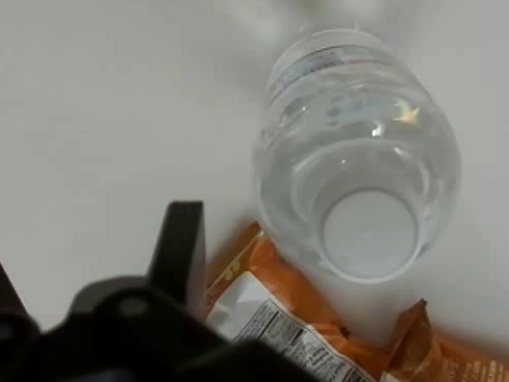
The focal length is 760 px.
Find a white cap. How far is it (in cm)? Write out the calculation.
Pixel: (368, 229)
Opposite edges: (322, 236), (417, 236)
Size in the image = 417 - 322 = 95 px
Actual size ≈ 2.3 cm
Distance from the camera = focal length * actual size / size in the image = 760 * 2.3 / 95 = 18.4 cm
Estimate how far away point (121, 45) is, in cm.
37.1
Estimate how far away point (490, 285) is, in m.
0.397
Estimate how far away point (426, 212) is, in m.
0.190
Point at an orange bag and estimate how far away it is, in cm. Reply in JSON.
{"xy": [266, 304], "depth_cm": 38.1}
